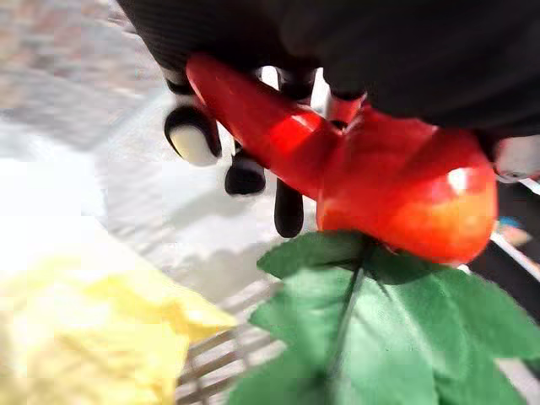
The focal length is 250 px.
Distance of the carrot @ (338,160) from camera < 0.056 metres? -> No.
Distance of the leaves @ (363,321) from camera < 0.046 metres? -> No.
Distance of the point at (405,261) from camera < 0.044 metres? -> No.
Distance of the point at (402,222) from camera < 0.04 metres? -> No.
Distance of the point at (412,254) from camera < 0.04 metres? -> No.
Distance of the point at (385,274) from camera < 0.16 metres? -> Yes.
